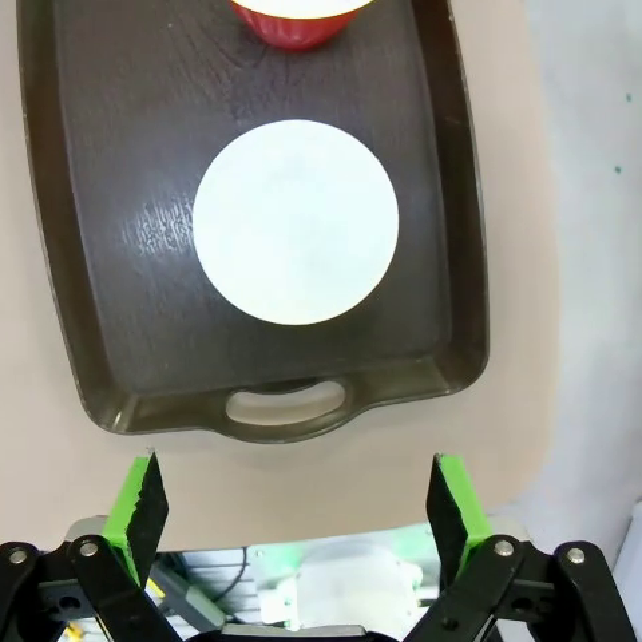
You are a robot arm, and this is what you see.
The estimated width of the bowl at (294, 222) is 112 millimeters.
